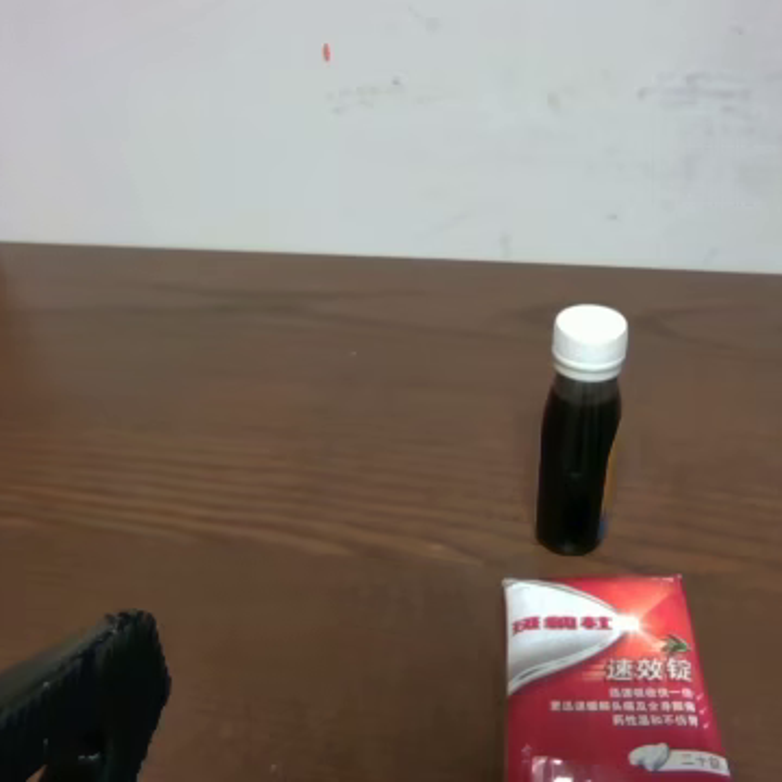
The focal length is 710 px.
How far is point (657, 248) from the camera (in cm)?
59.9
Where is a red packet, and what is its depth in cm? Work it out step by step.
Pixel: (611, 713)
Opposite edges: (510, 680), (703, 677)
Size in pixels = sqrt((703 - 510)**2 + (680 - 677)**2) = 193 px
Real size ~ 6.4 cm
Depth = focal length * real size / size in pixels = 710 * 6.4 / 193 = 23.5 cm
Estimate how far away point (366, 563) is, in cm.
32.6
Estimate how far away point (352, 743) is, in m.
0.253
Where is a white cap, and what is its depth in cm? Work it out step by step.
Pixel: (591, 326)
Opposite edges: (552, 343), (626, 343)
Size in pixels = 626 - 552 = 74 px
Real size ~ 2.9 cm
Depth = focal length * real size / size in pixels = 710 * 2.9 / 74 = 27.8 cm
